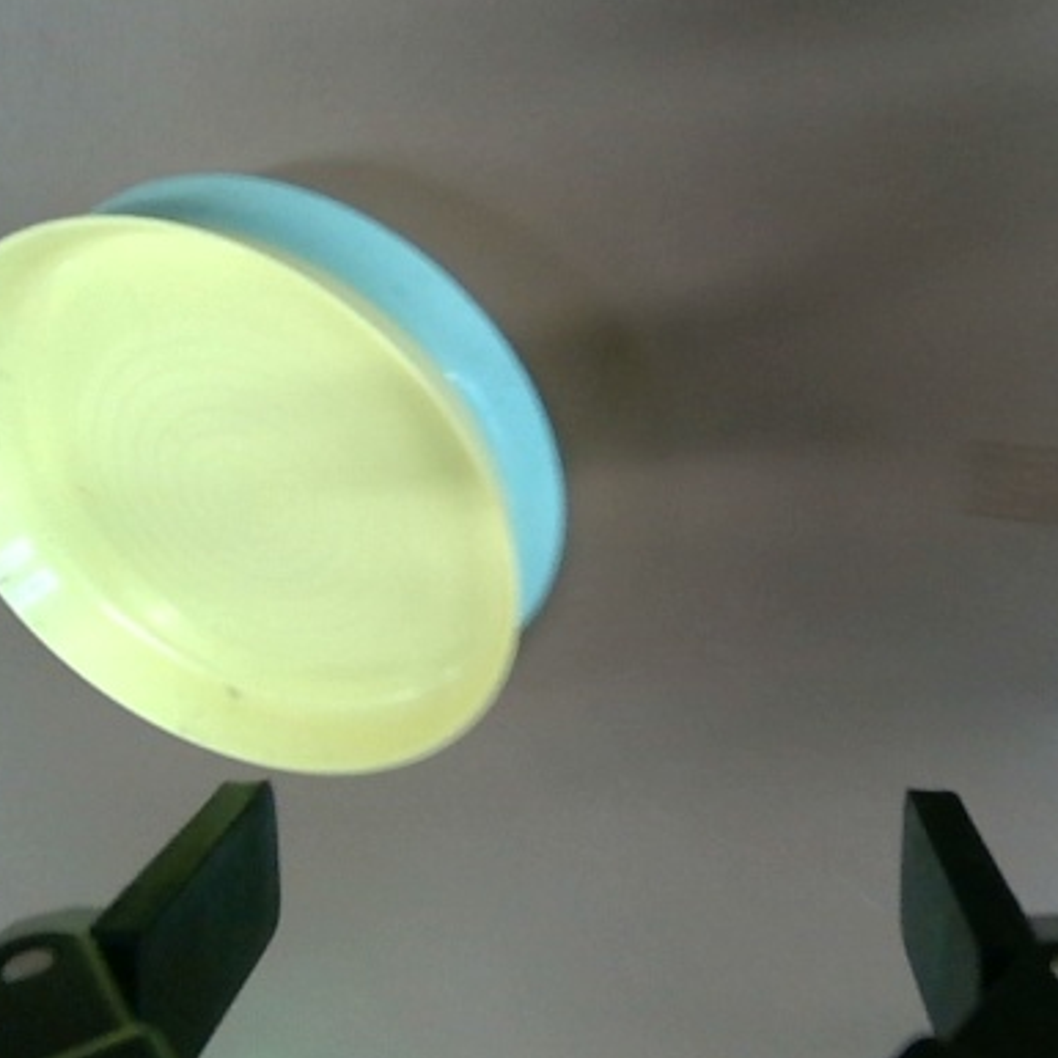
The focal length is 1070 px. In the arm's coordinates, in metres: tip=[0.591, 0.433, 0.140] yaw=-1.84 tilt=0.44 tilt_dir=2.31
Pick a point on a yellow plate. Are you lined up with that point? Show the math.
Yellow plate: at (207, 471)
Spot straight below the gripper: (754, 396)
Gap right in the picture ≈ -0.156 m
Gap up in the picture ≈ -0.026 m
Picture right, in the arm's axes = (cos(yaw), sin(yaw)) = (cos(-1.84), sin(-1.84)) = (-0.266, -0.964)
Picture up, in the arm's axes = (-sin(yaw), cos(yaw)) = (0.964, -0.266)
Move = gap right × picture right + gap up × picture up = -0.156 × (-0.266, -0.964) + (-0.026) × (0.964, -0.266) = (0.016, 0.157) m
New position = tip + move = (0.591, 0.433) + (0.016, 0.157) = (0.607, 0.590) m
Distance to move = √(0.016² + 0.157²) = 0.158 m
Lined up (within 0.02 m)? 0.158 ≥ 0.02, so no
